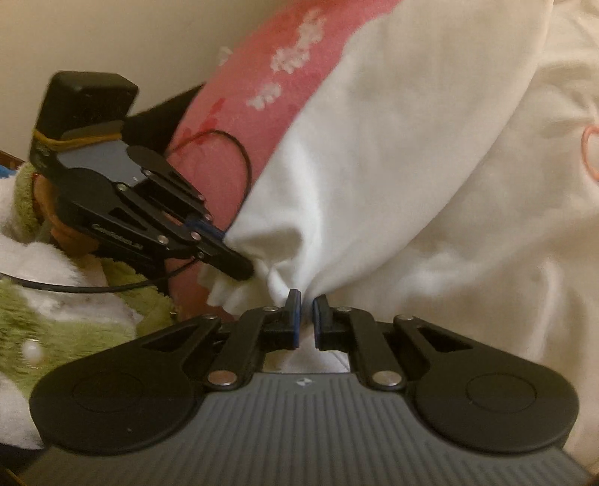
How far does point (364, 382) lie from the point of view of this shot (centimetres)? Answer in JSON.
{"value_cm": 6.1}
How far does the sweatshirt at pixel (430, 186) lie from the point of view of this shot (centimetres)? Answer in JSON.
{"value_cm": 18.2}
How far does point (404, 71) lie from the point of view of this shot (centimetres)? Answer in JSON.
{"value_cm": 20.3}
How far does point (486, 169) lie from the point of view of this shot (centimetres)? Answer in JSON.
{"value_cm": 17.4}
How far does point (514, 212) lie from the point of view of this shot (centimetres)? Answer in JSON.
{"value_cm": 16.0}
